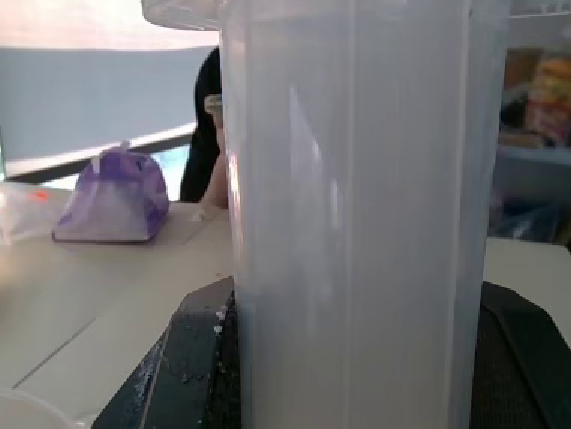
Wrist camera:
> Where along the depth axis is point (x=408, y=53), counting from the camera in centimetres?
6.7
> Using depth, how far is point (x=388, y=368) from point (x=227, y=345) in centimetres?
2.1
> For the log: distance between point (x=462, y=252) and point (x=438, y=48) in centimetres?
2.5
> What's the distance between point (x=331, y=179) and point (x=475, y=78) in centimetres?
2.1
